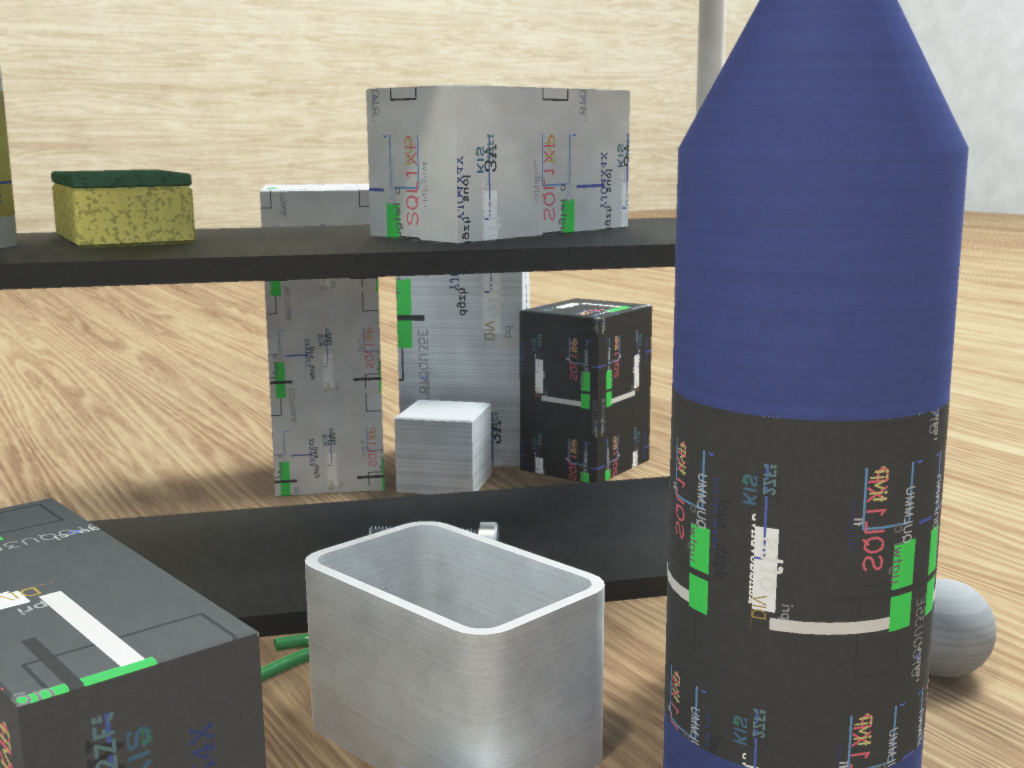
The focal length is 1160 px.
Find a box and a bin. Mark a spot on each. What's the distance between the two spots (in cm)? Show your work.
Box: at (585, 388), depth ≈ 78.9 cm
Bin: at (447, 670), depth ≈ 40.4 cm
Gap in the image plane ≈ 12.1 cm
Depth gap = 78.9 - 40.4 = 38.5 cm
Distance = sqrt(gap in the image plane^2 + depth gap^2) = sqrt(12.1^2 + 38.5^2) = 40.4 cm
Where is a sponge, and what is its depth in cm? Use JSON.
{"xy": [123, 207], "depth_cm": 56.5}
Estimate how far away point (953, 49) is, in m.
3.42
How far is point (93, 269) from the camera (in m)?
0.51
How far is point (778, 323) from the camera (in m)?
0.34
